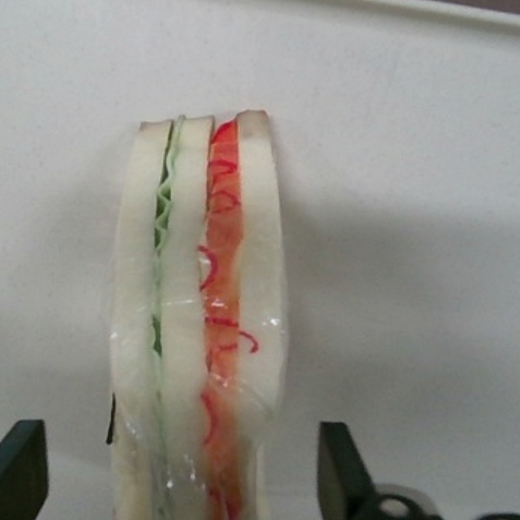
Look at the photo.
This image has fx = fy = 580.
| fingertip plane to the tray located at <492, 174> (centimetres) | 5.9 |
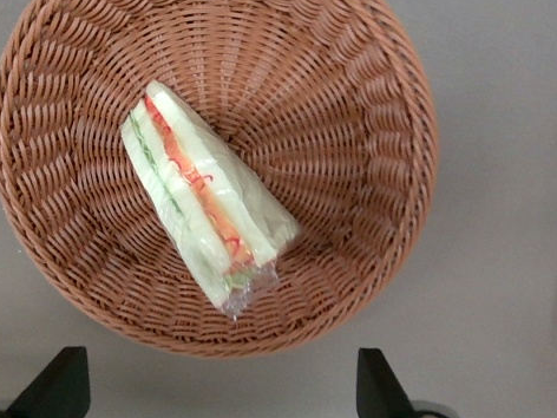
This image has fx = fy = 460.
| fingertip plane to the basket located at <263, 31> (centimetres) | 17.1 |
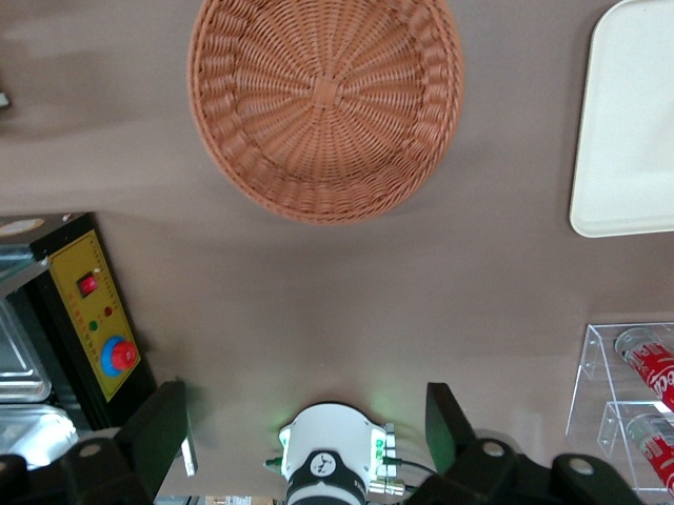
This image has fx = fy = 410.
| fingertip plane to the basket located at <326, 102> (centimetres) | 34.4 |
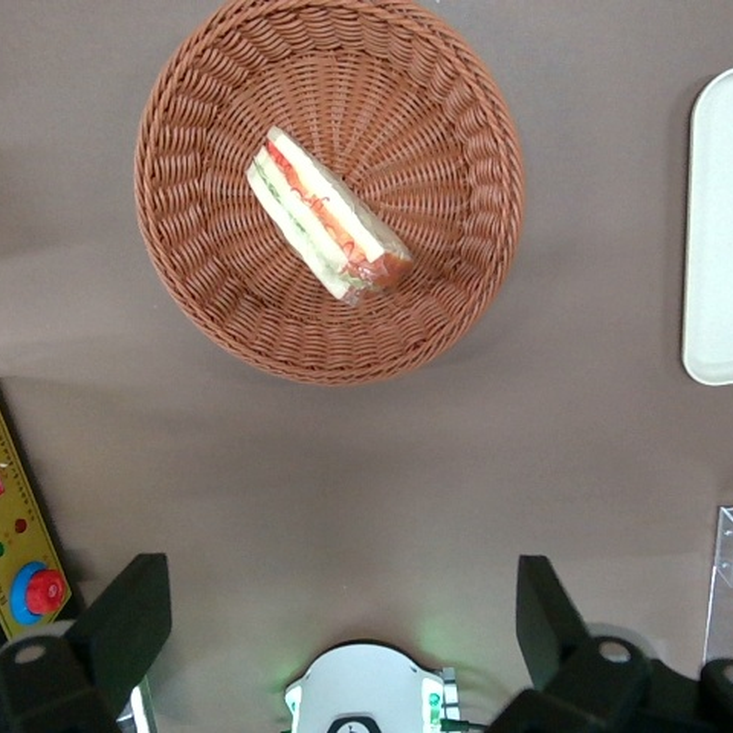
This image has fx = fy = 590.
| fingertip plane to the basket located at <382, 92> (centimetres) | 32.7 |
